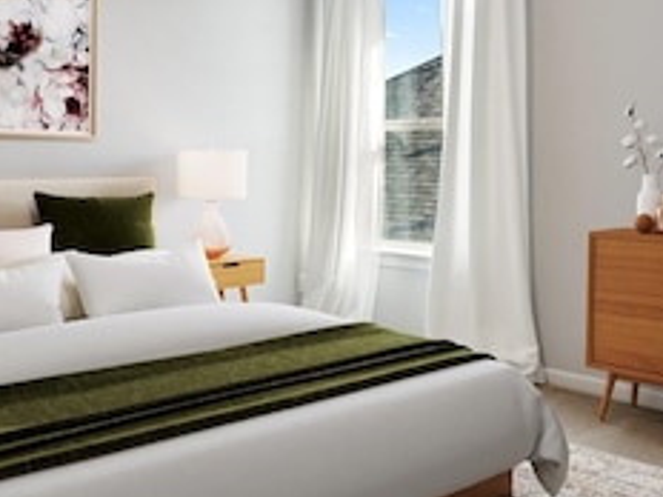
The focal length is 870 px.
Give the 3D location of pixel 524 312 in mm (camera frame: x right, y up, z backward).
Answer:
(941, -308, -4756)

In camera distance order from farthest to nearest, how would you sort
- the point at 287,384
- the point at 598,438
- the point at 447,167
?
the point at 447,167
the point at 598,438
the point at 287,384

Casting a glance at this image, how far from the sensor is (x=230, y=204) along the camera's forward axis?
5.18m

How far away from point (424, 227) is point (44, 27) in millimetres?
2504

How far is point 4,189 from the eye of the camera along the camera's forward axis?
12.4ft

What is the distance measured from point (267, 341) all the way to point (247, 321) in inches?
5.7

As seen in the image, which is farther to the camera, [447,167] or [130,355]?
[447,167]

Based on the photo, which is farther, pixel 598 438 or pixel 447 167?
pixel 447 167

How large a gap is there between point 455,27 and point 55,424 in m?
3.43

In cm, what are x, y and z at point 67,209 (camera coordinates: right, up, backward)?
(-122, 18, -388)

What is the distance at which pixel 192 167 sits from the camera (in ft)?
14.9

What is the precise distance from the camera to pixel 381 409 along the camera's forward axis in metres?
2.49

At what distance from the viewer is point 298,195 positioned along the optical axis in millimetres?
5561

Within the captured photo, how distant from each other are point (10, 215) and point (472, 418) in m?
2.24

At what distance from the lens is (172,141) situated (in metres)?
4.74

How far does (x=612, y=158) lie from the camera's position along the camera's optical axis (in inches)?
176

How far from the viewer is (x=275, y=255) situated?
18.0ft

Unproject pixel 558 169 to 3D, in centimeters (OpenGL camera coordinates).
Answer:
(110, 41, -465)

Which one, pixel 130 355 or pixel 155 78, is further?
pixel 155 78

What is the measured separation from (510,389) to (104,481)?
1.47 meters

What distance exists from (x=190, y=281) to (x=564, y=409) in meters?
1.91

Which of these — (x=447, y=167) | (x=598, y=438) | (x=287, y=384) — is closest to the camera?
(x=287, y=384)

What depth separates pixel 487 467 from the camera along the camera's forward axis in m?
2.79
